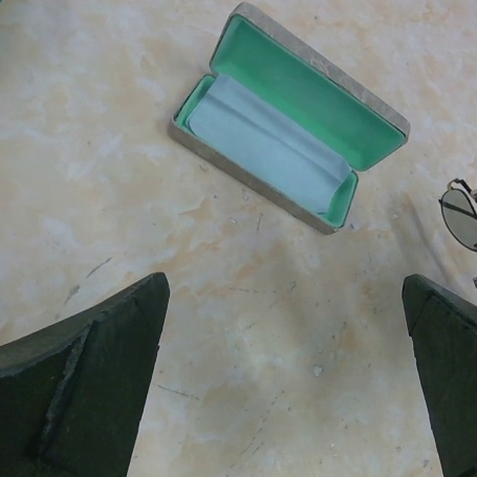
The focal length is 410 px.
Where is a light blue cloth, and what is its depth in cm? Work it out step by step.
Pixel: (241, 126)
Edge pixels: (202, 98), (334, 191)
Apparent span = sqrt((334 - 202)^2 + (191 - 98)^2) = 161 px
Real span ≈ 13.6 cm
Distance from the camera = focal length * real span / apparent span = 410 * 13.6 / 161 = 34.6 cm
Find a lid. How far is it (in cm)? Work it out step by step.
Pixel: (258, 52)
Edge pixels: (223, 31), (395, 149)
Apparent span = sqrt((395 - 223)^2 + (149 - 31)^2) = 209 px
Real span ≈ 15.9 cm
Distance from the camera = focal length * real span / apparent span = 410 * 15.9 / 209 = 31.2 cm
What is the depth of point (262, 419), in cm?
27.5
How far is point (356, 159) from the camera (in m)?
0.361
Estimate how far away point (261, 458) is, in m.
0.266
